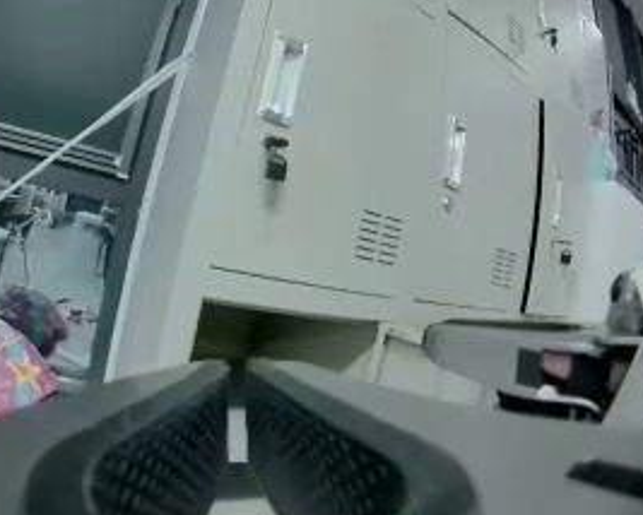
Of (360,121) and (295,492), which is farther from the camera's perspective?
(360,121)

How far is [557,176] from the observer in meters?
0.683

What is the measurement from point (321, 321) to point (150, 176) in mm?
561

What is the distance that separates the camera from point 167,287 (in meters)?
0.359

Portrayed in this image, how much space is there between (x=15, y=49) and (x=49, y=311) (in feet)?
2.923

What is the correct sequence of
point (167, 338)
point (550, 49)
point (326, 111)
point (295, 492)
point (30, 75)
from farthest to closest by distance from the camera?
point (30, 75) > point (550, 49) > point (326, 111) > point (167, 338) > point (295, 492)

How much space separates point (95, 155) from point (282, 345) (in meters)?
0.723

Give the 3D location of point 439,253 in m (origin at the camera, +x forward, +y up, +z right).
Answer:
(0.529, 0.003, 0.169)

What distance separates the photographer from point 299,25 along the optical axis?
1.217 feet

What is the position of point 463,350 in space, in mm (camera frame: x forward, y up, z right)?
(226, -57, 87)

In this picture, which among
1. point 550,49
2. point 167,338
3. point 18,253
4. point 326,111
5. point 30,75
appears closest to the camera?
point 167,338

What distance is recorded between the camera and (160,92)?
0.896 meters

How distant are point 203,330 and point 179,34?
0.846m

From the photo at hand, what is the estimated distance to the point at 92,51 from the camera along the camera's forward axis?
866mm

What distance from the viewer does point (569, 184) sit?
2.445 feet

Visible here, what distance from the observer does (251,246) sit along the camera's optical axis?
0.374m

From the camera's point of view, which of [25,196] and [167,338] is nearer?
[167,338]

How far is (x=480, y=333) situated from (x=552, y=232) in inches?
22.72

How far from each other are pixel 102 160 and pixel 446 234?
885 mm

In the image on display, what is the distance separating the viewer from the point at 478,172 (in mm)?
565

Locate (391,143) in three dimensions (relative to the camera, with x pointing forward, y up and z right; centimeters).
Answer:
(46.0, 14.5, 9.4)

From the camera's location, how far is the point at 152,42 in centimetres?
94.6

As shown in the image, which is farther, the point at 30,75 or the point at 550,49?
the point at 30,75
